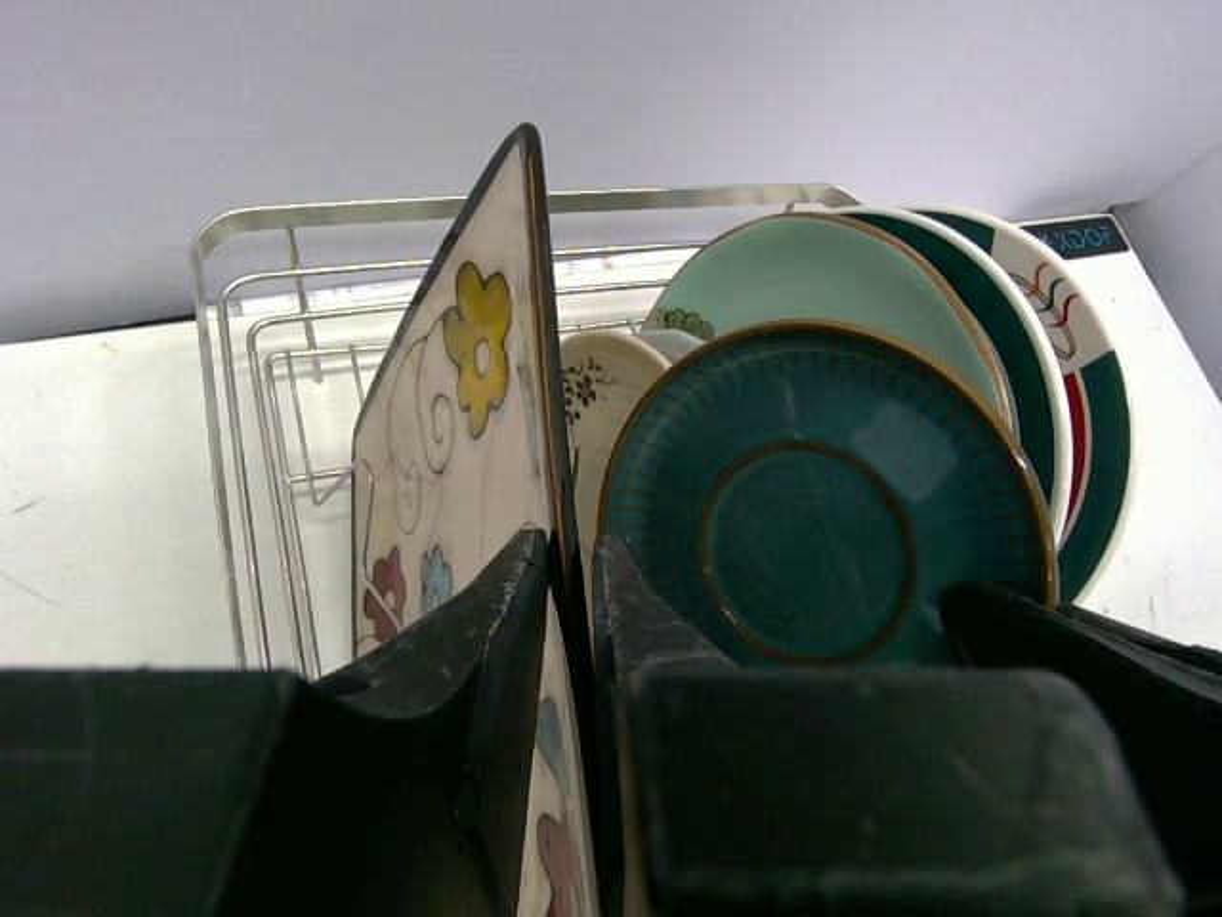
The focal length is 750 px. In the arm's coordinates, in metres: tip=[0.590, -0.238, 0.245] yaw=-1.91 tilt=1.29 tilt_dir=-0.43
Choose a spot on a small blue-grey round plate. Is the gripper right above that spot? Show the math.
Small blue-grey round plate: pixel (808, 482)
Where the gripper would land: (569, 549)
Gap right in the image ≈ 0.081 m
Gap up in the image ≈ 0.038 m
Image right, in the arm's axes = (cos(yaw), sin(yaw)) = (cos(-1.91), sin(-1.91)) = (-0.333, -0.943)
Image up, in the arm's axes = (-sin(yaw), cos(yaw)) = (0.943, -0.333)
Move = gap right * image right + gap up * image up = 0.081 * (-0.333, -0.943) + 0.038 * (0.943, -0.333) = (0.009, -0.089) m
Target = tip + move = (0.590, -0.238) + (0.009, -0.089) = (0.599, -0.327) m
Distance to move = sqrt(0.009^2 + (-0.089)^2) = 0.089 m
Lined up (within 0.02 m)? 0.089 >= 0.02, so no
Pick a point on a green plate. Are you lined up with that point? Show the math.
Green plate: pixel (787, 266)
Where the gripper would land: (569, 549)
Gap right in the image ≈ 0.106 m
Gap up in the image ≈ 0.147 m
Image right, in the arm's axes = (cos(yaw), sin(yaw)) = (cos(-1.91), sin(-1.91)) = (-0.333, -0.943)
Image up, in the arm's axes = (-sin(yaw), cos(yaw)) = (0.943, -0.333)
Move = gap right * image right + gap up * image up = 0.106 * (-0.333, -0.943) + 0.147 * (0.943, -0.333) = (0.103, -0.149) m
Target = tip + move = (0.590, -0.238) + (0.103, -0.149) = (0.693, -0.387) m
Distance to move = sqrt(0.103^2 + (-0.149)^2) = 0.181 m
Lined up (within 0.02 m)? 0.181 >= 0.02, so no
